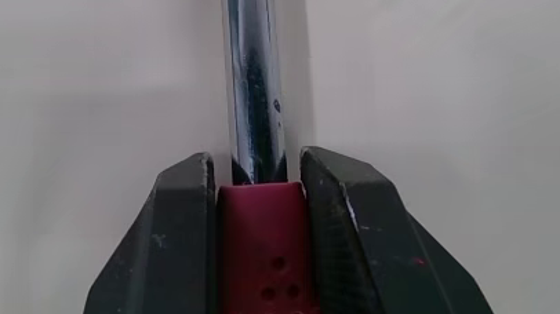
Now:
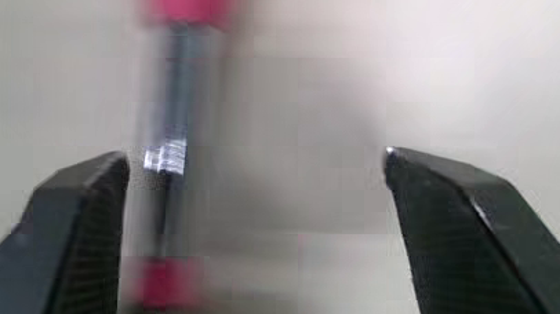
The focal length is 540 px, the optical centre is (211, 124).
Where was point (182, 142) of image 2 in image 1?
moved
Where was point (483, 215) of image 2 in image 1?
on the gripper
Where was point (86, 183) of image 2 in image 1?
on the gripper
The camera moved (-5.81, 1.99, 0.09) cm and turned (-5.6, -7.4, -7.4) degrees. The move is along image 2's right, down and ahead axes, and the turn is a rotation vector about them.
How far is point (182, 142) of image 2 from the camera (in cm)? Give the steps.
In image 1: it moved, so can't triangulate
Depth ≈ 10.5 cm
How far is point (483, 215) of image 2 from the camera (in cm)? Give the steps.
In image 1: it moves with the camera, so can't triangulate
Depth ≈ 7.1 cm
